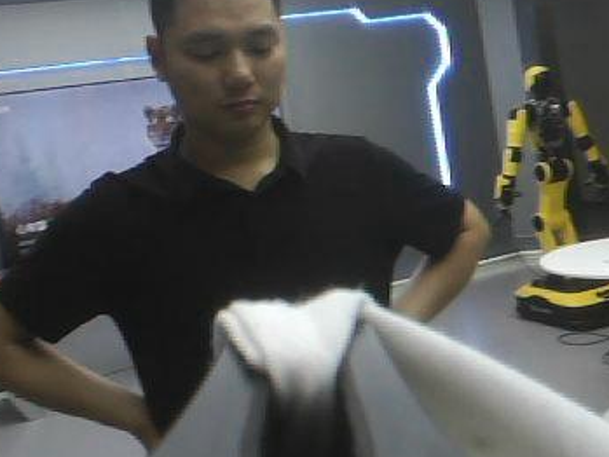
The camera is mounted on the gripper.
The surface at column 327, row 231 is at a depth of 105.8 cm.
From the lens, the surface at column 601, row 306 is about 409.2 cm away.
The direct distance between the surface at column 327, row 231 and the surface at column 215, row 100 works out to 21.9 cm.
A straight line from the surface at column 260, row 156 to the surface at column 114, row 274 would be 22.4 cm long.
In the real scene, the surface at column 124, row 232 and the surface at column 601, row 306 are separated by 347.8 cm, point to point.
In camera coordinates, the surface at column 260, row 156 has a depth of 102.8 cm.
